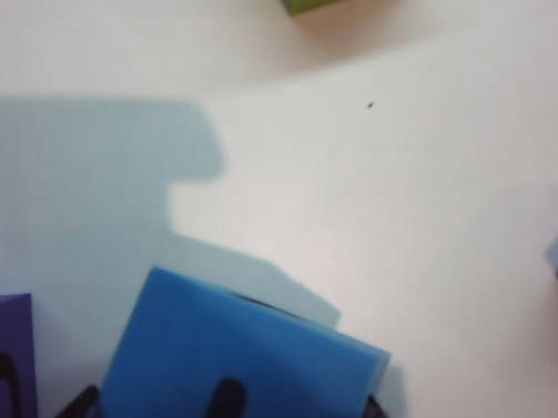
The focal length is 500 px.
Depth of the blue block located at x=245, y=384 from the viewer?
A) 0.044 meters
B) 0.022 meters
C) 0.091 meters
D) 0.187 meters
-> C)
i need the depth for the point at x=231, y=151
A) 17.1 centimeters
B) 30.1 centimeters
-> A)
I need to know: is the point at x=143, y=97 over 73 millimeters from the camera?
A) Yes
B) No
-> A)
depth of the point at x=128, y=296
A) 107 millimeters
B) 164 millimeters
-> B)
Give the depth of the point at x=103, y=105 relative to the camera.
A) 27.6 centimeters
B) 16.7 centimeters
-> B)
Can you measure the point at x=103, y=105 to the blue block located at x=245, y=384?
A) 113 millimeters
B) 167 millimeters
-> A)
